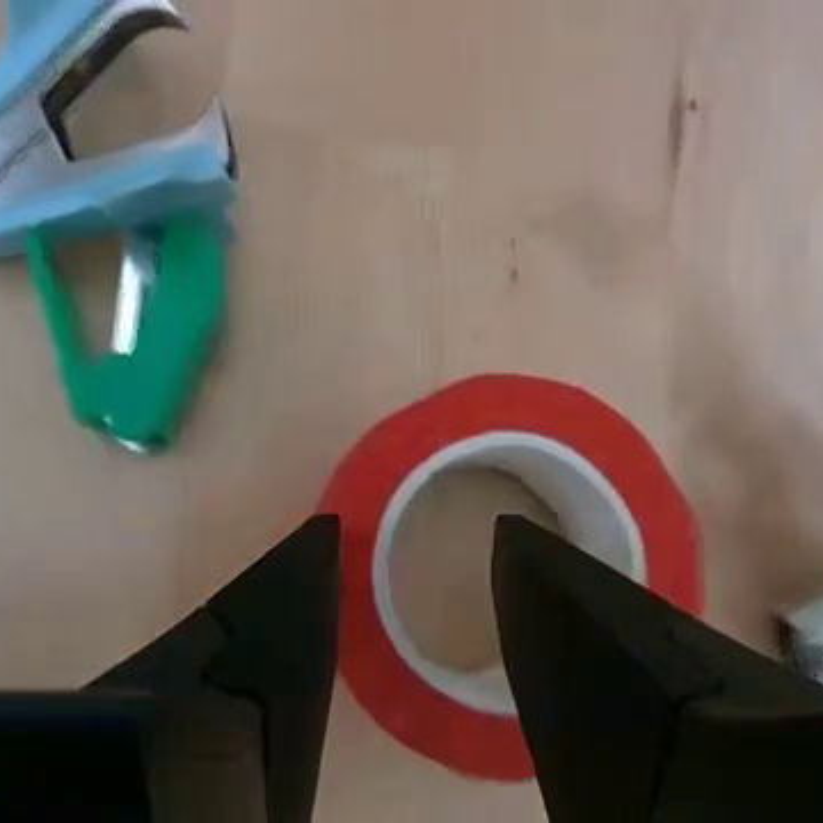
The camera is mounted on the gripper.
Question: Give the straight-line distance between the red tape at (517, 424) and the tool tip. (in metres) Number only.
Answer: 0.033

